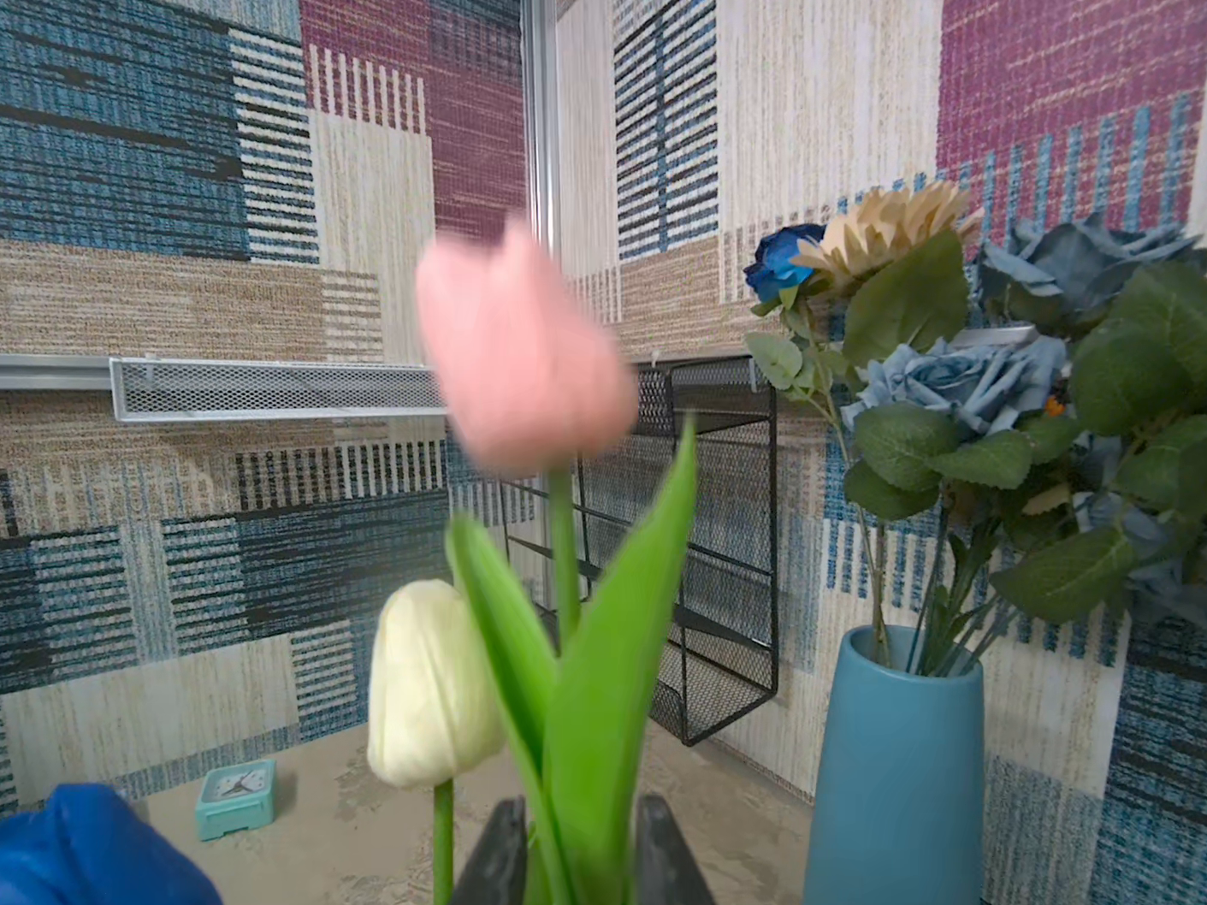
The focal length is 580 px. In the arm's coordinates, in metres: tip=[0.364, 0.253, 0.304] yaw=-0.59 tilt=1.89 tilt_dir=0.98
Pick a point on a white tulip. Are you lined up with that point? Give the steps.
White tulip: at (433, 703)
Where the gripper would land, going straight down: (574, 836)
Offset right in the picture ≈ -0.031 m
Offset up in the picture ≈ 0.033 m
Picture right, in the arm's axes = (cos(yaw), sin(yaw)) = (cos(-0.59), sin(-0.59)) = (0.831, -0.556)
Picture up, in the arm's axes = (-sin(yaw), cos(yaw)) = (0.556, 0.831)
Move = offset right × picture right + offset up × picture up = -0.031 × (0.831, -0.556) + 0.033 × (0.556, 0.831) = (-0.007, 0.045) m
Goal = tip + move = (0.364, 0.253) + (-0.007, 0.045) = (0.357, 0.298) m
Distance to move = √((-0.007)² + 0.045²) = 0.046 m
Lined up (within 0.02 m)? 0.046 ≥ 0.02, so no
